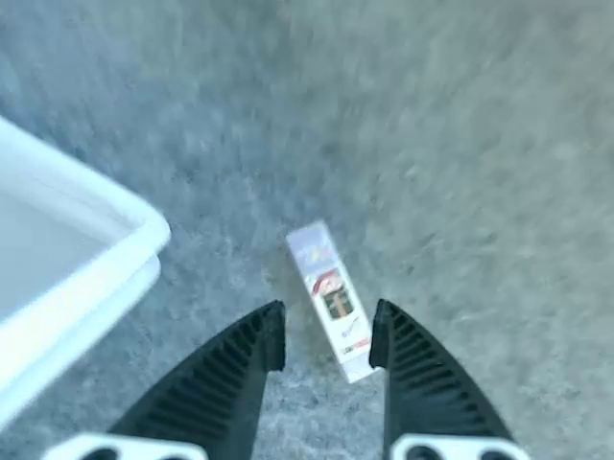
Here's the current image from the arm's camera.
(1) Work out how long the small eraser is. Use cm. Answer in a sentence.
Solution: In the real world, the longest dimension of the small eraser is about 5.9cm.
(2) Report the depth value at the small eraser. Use cm. Answer in a sentence.
Solution: Seen from the camera, the small eraser lies at a depth of 16.0cm.
(3) I'd like to know the width of the small eraser. Use cm. Answer in a sentence.
Solution: In reality, the small eraser is 1.6cm wide.
